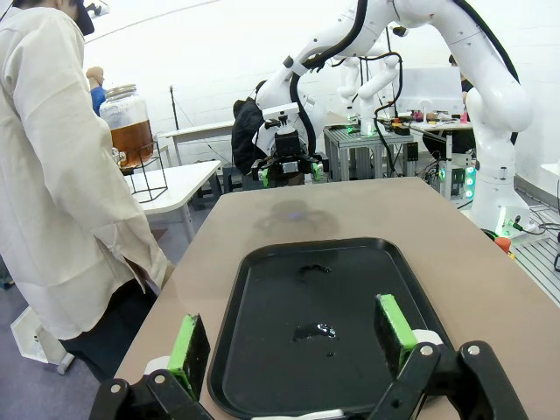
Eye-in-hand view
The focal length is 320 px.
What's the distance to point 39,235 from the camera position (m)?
0.356 m
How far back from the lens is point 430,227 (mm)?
594 mm
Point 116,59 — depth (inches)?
131.3 in
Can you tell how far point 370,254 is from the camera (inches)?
20.7 in
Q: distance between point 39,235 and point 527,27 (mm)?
3511 mm
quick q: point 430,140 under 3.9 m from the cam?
yes
